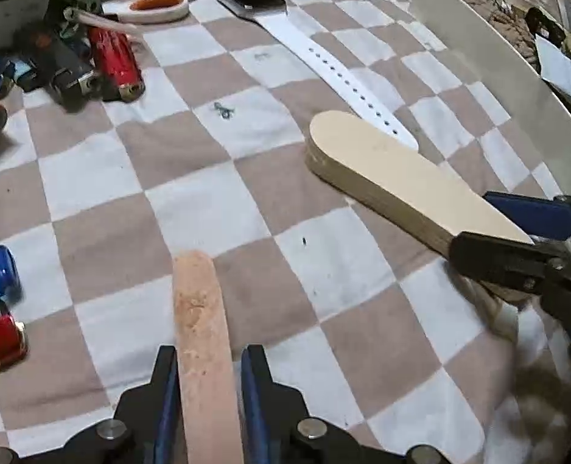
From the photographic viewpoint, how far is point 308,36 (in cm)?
21.8

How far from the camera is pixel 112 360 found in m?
0.11

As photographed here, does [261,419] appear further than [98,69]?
No

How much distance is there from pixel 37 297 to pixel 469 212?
0.589ft

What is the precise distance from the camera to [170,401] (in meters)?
0.09

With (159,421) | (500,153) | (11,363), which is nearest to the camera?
(159,421)

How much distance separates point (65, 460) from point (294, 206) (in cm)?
12.0

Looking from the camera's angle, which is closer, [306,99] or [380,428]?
[380,428]

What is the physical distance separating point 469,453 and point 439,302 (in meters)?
0.06

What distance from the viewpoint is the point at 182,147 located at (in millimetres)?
154

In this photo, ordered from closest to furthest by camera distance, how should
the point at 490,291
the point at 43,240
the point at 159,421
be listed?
the point at 159,421
the point at 43,240
the point at 490,291

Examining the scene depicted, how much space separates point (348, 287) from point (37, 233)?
0.12 meters

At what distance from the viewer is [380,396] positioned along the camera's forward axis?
0.395ft

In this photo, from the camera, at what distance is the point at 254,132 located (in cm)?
16.6

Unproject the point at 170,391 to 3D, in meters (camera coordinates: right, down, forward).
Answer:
(-0.029, 0.042, 0.088)

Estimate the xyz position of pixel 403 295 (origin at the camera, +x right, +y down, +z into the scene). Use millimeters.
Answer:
(48, 24, 142)

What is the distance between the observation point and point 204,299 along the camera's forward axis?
0.11m

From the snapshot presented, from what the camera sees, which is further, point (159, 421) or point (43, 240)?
point (43, 240)

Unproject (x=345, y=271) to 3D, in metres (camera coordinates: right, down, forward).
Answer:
(0.023, 0.015, 0.141)

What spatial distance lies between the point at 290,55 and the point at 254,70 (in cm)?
3.0

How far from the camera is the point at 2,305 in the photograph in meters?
0.10

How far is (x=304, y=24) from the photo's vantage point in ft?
0.74

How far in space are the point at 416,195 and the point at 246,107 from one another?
8.7 centimetres
